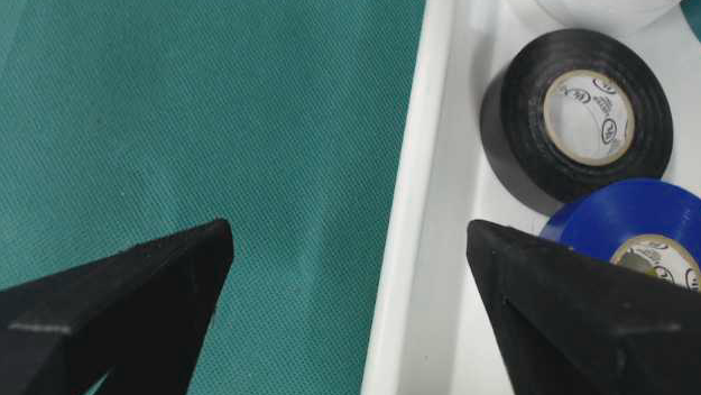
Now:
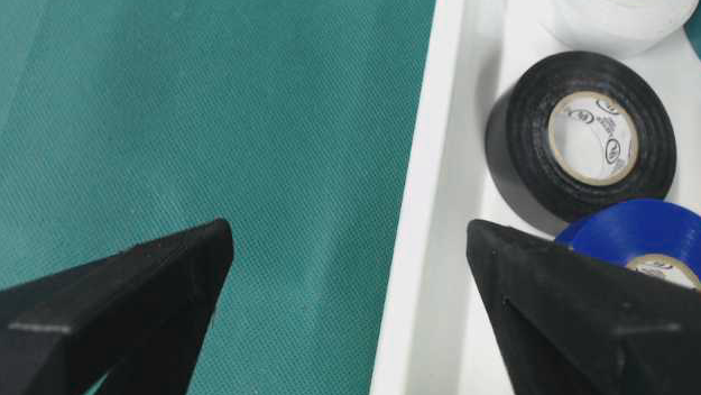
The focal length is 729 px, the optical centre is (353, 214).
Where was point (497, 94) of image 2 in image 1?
[492, 72]
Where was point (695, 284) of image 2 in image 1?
[691, 264]
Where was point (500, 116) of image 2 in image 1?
[496, 95]
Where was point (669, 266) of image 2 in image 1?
[664, 246]
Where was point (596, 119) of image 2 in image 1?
[592, 99]
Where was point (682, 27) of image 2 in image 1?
[680, 4]
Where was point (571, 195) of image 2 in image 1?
[567, 176]
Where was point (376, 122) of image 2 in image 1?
[369, 102]
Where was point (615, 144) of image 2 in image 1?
[611, 124]
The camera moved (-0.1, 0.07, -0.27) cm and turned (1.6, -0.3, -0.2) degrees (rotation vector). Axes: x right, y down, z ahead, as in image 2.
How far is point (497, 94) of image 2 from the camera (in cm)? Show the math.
Match in image 1: (492, 72)
Lens distortion: small
Corrected for the turn = (492, 72) rotated by (-1.6, 0.3, 0.2) degrees = (496, 93)
Shift in x = 496 - 497 = -1 px, too small to triangulate
Depth by eye ≈ 29.1 cm
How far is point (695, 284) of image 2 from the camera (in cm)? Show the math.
Match in image 1: (691, 264)
Lens distortion: small
Corrected for the turn = (691, 264) rotated by (-1.6, 0.3, 0.2) degrees = (696, 286)
Shift in y = 286 - 284 = 2 px, too small to triangulate
Depth by eye ≈ 24.7 cm
